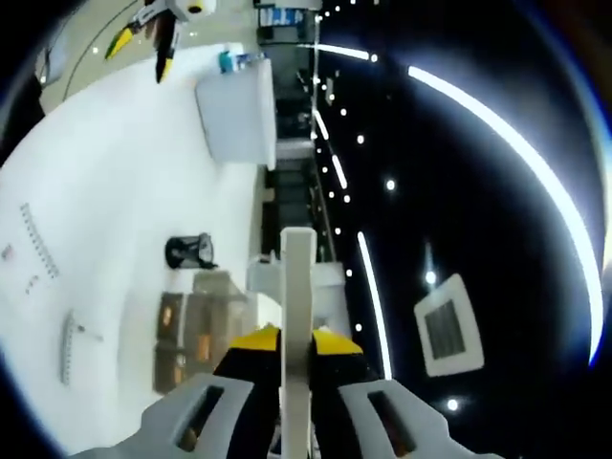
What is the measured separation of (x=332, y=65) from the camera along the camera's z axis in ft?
14.983

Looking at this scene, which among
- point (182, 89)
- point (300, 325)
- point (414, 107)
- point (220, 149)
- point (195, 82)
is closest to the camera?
point (300, 325)

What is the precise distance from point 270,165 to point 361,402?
76.8 centimetres

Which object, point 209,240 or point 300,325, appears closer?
point 300,325

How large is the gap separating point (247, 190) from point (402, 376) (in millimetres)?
3630

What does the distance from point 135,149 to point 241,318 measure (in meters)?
0.385

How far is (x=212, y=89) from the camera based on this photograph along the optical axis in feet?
1.550

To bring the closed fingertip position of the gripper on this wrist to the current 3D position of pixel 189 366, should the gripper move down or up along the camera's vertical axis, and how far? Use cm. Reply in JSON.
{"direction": "down", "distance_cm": 18.0}

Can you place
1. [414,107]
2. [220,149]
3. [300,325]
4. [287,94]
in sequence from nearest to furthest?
[300,325] → [220,149] → [414,107] → [287,94]

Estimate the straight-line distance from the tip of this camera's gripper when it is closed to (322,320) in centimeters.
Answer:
551.4

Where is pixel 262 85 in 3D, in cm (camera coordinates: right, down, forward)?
(-11.2, -45.1, 47.6)

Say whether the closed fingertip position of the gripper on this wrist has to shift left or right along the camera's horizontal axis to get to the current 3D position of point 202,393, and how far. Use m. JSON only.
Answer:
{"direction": "left", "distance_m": 0.042}

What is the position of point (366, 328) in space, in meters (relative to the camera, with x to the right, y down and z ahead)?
(1.618, 2.232, 4.363)

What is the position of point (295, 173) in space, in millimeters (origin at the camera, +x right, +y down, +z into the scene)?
(-128, -2046, 6382)

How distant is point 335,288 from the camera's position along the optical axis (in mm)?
5423

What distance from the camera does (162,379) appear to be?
245 mm

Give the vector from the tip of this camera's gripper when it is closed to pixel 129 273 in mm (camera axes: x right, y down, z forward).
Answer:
(-314, 10, 134)

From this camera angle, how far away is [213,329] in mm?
226

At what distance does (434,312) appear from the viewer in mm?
1695

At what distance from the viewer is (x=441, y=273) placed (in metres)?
2.066

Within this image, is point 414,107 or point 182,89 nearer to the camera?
point 182,89

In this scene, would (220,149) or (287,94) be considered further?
(287,94)

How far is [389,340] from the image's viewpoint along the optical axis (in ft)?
9.973

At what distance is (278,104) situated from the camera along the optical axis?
5.712 m

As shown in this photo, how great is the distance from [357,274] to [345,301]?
877 millimetres

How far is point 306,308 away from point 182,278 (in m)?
0.483

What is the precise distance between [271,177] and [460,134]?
5.588 meters
